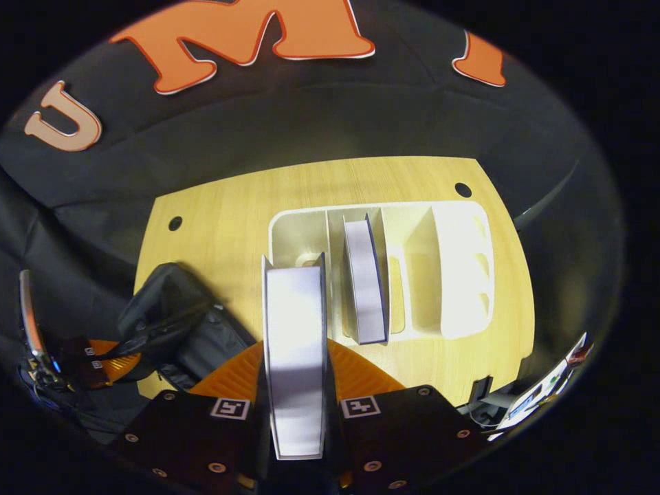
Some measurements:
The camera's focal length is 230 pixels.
Question: Answer this for the image: the white bookshelf near 460,275 closer to the camera than the white book near 294,357? True or false?
Answer: false

Question: Between the white book near 294,357 and the white bookshelf near 460,275, what's the distance? Use millimeters.
Answer: Estimated: 287 mm.

Question: Give an estimate of the distance between pixel 287,215 and pixel 245,117. Use millimeters.
Answer: Approximately 263 mm.

Question: From where the camera sits, does pixel 290,360 lie nearer than pixel 237,97? True or false?
Answer: true

Question: quick q: pixel 325,111 farther from cam than pixel 279,183? True or false?
Answer: false

Question: Is pixel 287,215 less than 420 mm out from the lens? True or false?
Answer: true

